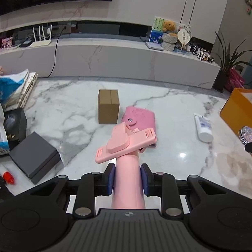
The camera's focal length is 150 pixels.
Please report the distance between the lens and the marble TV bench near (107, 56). The depth is 116.3 cm.
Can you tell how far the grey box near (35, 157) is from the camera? It's 21.9 cm away.
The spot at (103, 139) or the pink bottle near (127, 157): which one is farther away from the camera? The spot at (103, 139), by depth.
